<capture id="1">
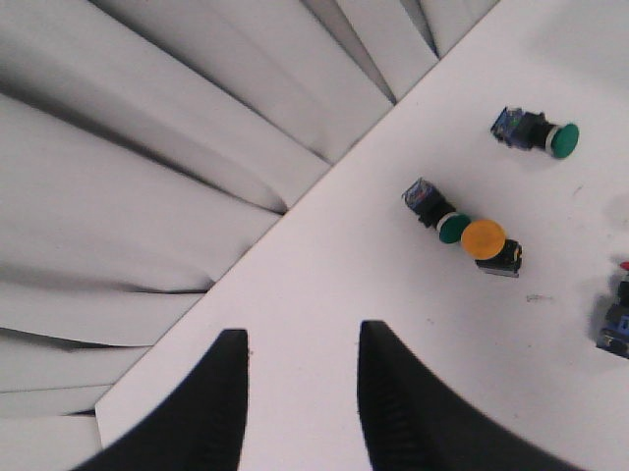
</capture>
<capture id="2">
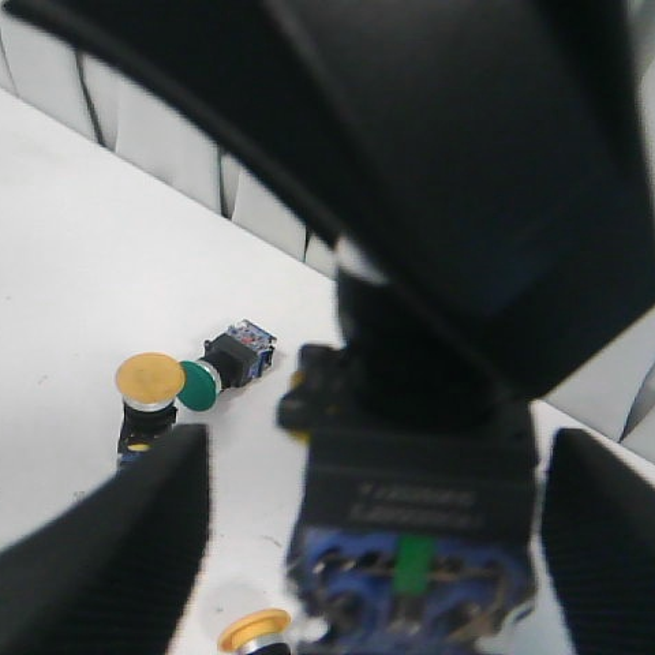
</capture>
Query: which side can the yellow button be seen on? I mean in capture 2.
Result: left
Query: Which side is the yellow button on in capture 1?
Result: right
